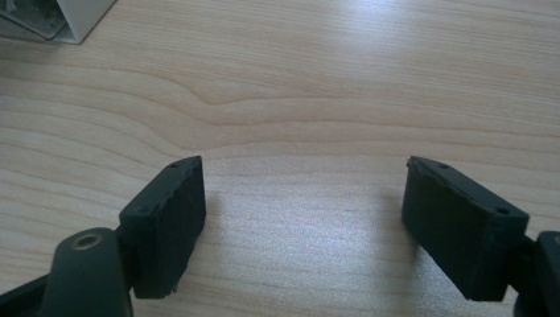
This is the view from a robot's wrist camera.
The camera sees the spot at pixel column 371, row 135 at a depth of 124 mm.
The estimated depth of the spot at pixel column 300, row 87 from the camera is 137 mm.
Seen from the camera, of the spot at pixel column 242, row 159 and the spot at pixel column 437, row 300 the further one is the spot at pixel column 242, row 159.
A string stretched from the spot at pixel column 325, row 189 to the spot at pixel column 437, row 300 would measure 52 mm.
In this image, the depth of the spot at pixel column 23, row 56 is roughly 147 mm.
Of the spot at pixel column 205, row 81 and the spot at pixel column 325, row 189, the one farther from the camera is the spot at pixel column 205, row 81.
